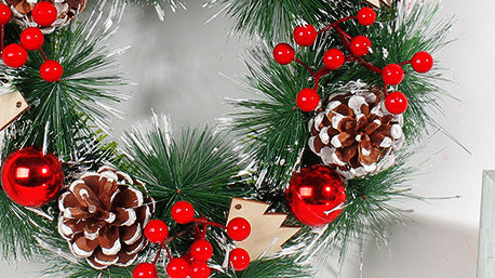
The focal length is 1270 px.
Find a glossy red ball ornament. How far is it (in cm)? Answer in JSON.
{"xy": [31, 176], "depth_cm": 72.6}
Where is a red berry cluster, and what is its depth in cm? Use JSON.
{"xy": [346, 56], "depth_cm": 76.1}
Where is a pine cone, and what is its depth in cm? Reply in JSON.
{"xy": [104, 217], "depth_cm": 72.1}
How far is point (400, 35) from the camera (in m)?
0.749
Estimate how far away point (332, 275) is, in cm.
81.1
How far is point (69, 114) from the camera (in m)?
0.751
